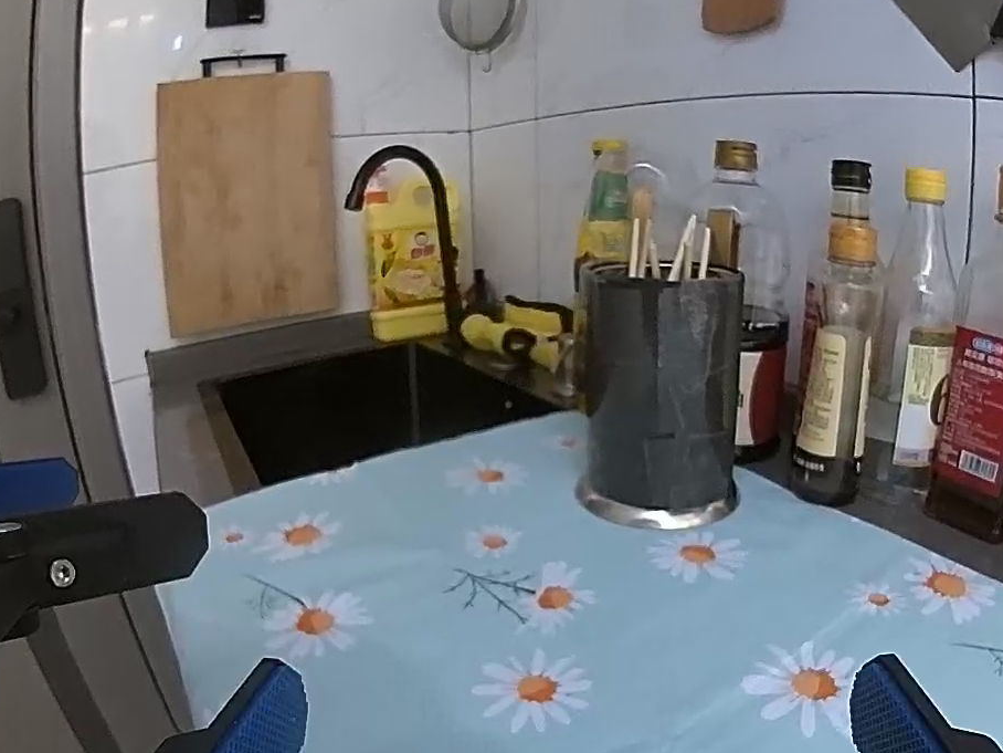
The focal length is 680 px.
Query: Drag the cutting board at column 249, row 209 horizontally toward the nearest side edge of the frame. Which of its sides is at the front, left or right?
Result: left
Query: With the gripper at the image centre, which of its sides is less likely to bump the cutting board at column 249, row 209, right or left?
Result: right
